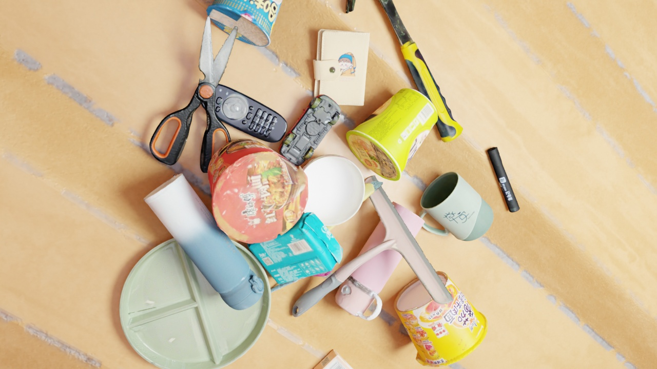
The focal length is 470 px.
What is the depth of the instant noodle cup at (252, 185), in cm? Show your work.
Edge pixels: (252, 140), (252, 243)
Actual size across the line of sight ≈ 15.2 cm
Apparent size = 243 − 140 = 103 px
Distance from the camera = focal length × actual size / apparent size = 470 × 15.2 / 103 = 69.4 cm
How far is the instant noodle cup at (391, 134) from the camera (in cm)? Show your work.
Edge pixels: (415, 90), (365, 167)
Actual size across the line of sight ≈ 14.9 cm
Apparent size = √((415 − 365)² + (167 − 90)²) = 92 px
Distance from the camera = focal length × actual size / apparent size = 470 × 14.9 / 92 = 76.1 cm
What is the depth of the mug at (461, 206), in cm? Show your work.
Edge pixels: (419, 215), (493, 214)
Actual size across the line of sight ≈ 13.0 cm
Apparent size = √((493 − 419)² + (215 − 214)²) = 74 px
Distance from the camera = focal length × actual size / apparent size = 470 × 13.0 / 74 = 82.6 cm
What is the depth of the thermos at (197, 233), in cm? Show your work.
Edge pixels: (161, 185), (252, 305)
Actual size across the line of sight ≈ 22.2 cm
Apparent size = √((252 − 161)² + (305 − 185)²) = 151 px
Distance from the camera = focal length × actual size / apparent size = 470 × 22.2 / 151 = 69.1 cm
